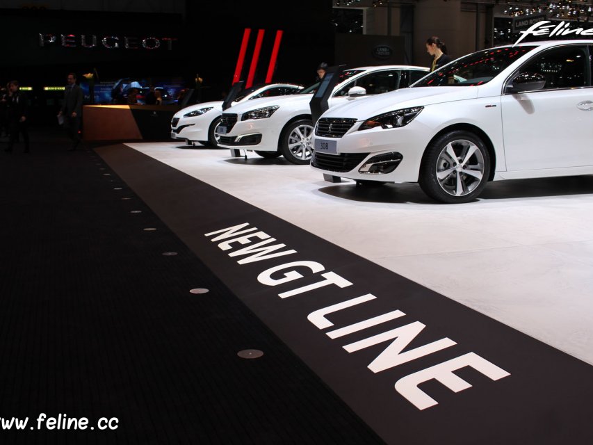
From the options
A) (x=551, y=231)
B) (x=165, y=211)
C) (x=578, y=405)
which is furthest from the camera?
(x=165, y=211)

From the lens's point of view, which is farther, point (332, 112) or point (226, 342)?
point (332, 112)

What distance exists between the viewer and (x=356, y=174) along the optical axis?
20.0 feet

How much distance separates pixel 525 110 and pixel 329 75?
108 inches

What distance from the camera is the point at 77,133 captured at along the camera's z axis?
1410 centimetres

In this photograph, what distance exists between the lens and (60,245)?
14.8 feet

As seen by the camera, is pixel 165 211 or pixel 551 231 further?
pixel 165 211

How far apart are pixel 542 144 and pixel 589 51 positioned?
1.08 metres

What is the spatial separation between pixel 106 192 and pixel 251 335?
497cm

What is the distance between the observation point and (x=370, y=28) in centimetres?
3348

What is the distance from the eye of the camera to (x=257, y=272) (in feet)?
12.4

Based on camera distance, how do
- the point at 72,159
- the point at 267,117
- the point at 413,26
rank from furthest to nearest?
the point at 413,26
the point at 72,159
the point at 267,117

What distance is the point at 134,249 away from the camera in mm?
4381

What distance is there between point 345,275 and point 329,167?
117 inches

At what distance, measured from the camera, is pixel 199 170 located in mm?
9390

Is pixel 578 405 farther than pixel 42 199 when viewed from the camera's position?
No

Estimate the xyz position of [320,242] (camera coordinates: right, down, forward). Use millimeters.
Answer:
(154, 129, 4452)

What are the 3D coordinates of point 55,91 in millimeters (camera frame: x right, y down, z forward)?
(-9945, -5403, 28166)

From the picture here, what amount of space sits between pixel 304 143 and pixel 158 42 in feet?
55.1

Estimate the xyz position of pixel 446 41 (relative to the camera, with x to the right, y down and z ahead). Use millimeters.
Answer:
(6577, -7931, 29823)

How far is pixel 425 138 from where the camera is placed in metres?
5.78

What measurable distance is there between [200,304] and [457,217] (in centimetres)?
277

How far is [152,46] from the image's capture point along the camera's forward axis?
81.0 feet
